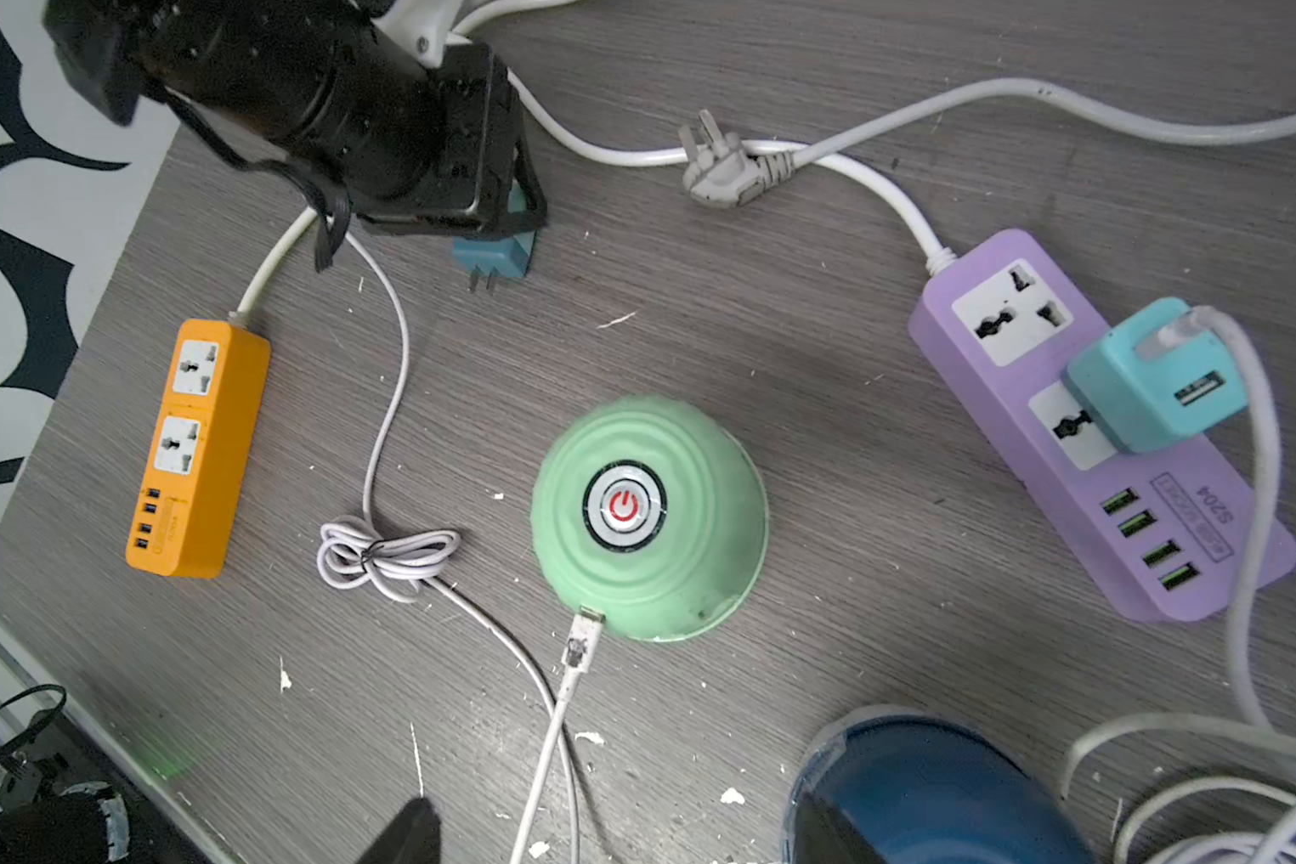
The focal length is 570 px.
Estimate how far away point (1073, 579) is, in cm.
24.5
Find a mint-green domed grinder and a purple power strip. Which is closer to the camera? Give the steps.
Mint-green domed grinder: at (648, 496), depth ≈ 18.9 cm
Purple power strip: at (1151, 517), depth ≈ 21.3 cm
Compare the depths: 18.9 < 21.3
Answer: mint-green domed grinder
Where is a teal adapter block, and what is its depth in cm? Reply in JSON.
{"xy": [1163, 400], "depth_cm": 18.2}
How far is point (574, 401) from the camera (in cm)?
32.7
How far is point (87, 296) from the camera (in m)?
0.504
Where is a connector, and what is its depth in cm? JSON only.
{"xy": [727, 177], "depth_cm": 29.5}
